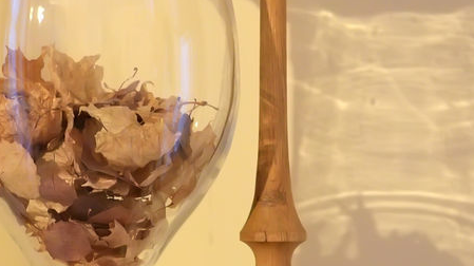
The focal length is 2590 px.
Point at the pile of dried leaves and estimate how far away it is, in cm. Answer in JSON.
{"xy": [82, 164], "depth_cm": 140.8}
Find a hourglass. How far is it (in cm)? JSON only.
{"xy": [95, 221], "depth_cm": 142.4}
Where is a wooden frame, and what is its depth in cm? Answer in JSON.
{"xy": [271, 219], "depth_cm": 145.7}
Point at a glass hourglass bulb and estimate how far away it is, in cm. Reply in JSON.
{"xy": [96, 216], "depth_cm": 142.3}
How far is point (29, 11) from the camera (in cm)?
142.4
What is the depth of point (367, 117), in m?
1.739
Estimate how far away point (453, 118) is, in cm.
170.5
